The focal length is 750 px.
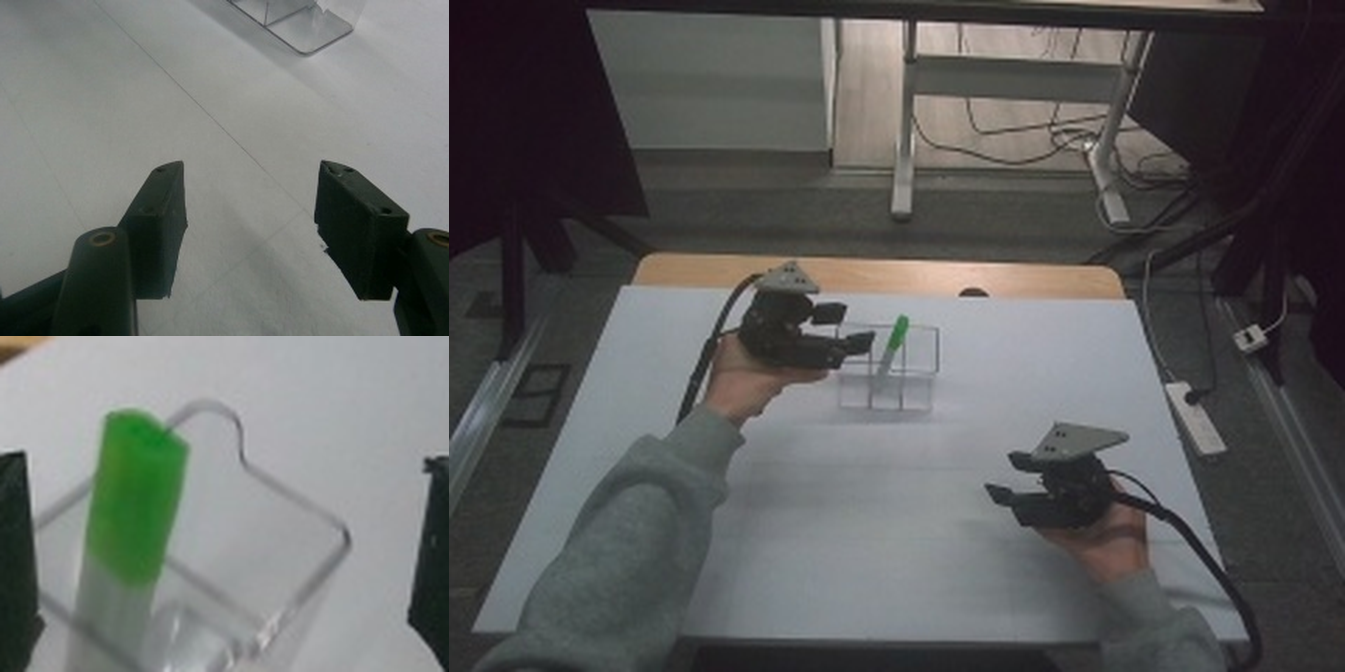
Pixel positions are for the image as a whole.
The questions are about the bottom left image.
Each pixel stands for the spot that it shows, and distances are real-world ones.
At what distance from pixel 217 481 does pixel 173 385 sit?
18.0 centimetres

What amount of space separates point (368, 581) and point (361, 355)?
0.17m

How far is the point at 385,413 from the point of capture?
1.339 ft

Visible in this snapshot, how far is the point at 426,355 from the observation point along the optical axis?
451mm

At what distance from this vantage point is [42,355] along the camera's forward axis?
15.62 inches

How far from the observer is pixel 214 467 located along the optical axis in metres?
0.23

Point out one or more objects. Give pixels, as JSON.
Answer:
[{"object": "green cap", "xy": [139, 495]}]

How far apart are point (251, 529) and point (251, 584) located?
20 mm

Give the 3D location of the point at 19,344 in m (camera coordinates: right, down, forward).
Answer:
(-0.118, -0.090, 0.429)

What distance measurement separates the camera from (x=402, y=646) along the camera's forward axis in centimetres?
30.2

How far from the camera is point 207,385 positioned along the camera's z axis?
1.312ft

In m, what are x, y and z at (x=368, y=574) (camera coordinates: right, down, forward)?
(0.062, 0.031, 0.327)

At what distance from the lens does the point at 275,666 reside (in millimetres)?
245

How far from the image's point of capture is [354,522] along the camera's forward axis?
348 mm
